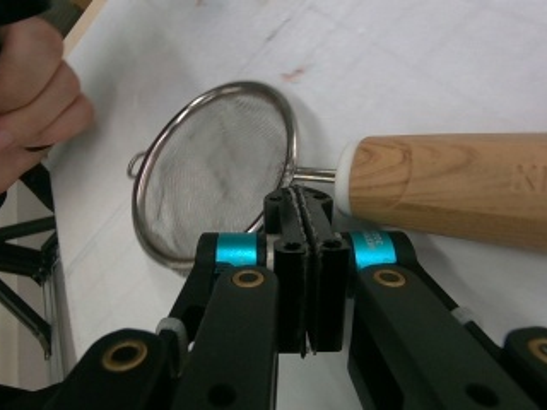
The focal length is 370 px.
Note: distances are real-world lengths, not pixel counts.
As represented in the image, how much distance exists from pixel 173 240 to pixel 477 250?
0.098 m

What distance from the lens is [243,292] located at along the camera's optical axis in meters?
0.061

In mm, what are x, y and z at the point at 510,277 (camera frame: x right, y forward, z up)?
(50, 81, -15)

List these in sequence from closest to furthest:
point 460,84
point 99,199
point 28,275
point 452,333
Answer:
point 452,333 < point 460,84 < point 99,199 < point 28,275

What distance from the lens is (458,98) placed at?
0.331 ft

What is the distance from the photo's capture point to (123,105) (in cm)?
20.7

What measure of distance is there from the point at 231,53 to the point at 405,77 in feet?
0.277

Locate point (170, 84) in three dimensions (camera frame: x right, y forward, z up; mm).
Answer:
(-53, 186, 61)

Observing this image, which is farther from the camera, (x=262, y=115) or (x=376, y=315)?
(x=262, y=115)

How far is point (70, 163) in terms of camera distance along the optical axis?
22.0 cm

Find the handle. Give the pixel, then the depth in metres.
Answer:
(491, 193), 0.075 metres

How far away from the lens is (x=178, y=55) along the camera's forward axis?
19.1cm

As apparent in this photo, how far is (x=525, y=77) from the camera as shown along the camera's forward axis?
0.093 m

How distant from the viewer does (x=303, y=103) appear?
131mm

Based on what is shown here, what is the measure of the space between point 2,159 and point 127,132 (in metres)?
0.066

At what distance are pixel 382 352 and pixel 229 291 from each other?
0.025 metres

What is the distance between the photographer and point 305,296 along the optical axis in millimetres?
71

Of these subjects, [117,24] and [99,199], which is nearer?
[99,199]

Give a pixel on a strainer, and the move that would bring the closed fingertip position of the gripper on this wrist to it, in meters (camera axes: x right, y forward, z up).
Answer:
(219,171), offset (-0.023, 0.024, 0.019)
